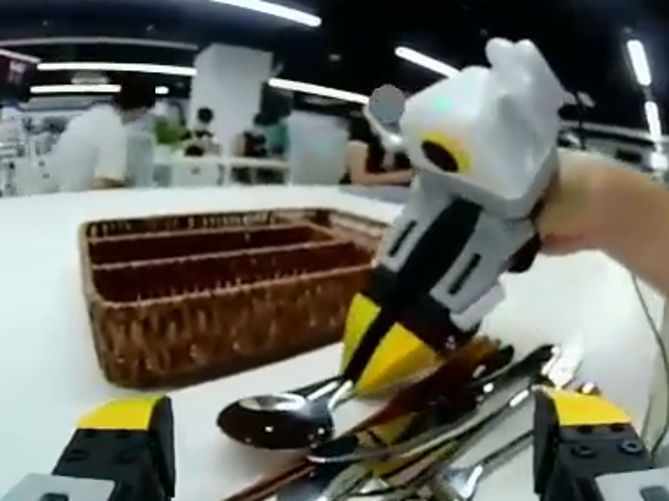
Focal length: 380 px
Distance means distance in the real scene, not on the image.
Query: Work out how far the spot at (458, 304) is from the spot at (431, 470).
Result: Around 0.08 m
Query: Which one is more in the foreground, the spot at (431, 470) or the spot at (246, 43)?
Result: The spot at (431, 470)
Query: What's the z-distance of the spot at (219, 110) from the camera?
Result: Around 3.47 m
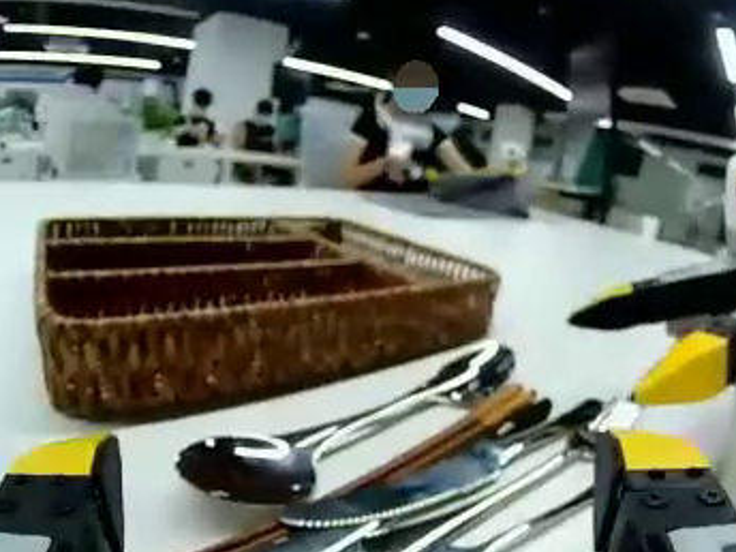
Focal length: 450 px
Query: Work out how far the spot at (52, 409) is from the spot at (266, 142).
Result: Around 3.05 m
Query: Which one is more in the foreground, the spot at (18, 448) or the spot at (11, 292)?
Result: The spot at (18, 448)
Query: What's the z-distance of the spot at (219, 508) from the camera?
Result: Around 0.15 m
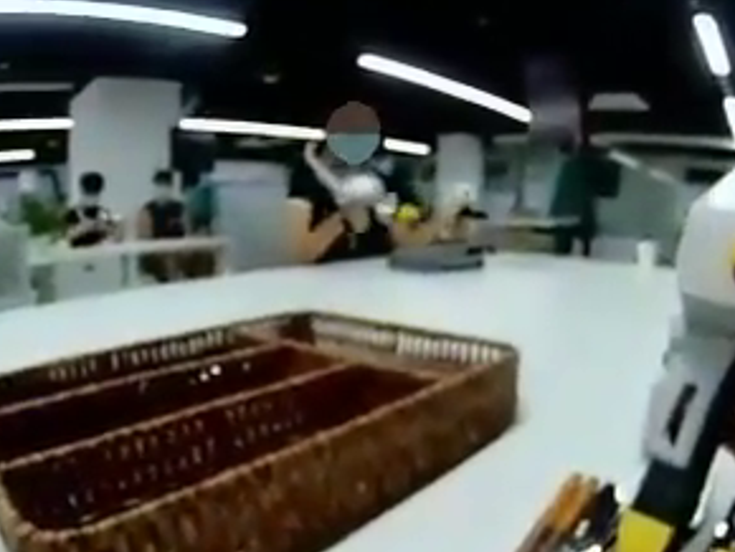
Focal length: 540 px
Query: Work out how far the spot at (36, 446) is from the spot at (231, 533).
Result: Around 0.17 m
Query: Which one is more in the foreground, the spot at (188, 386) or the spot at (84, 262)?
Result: The spot at (188, 386)
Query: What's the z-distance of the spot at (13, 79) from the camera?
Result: Around 3.01 m
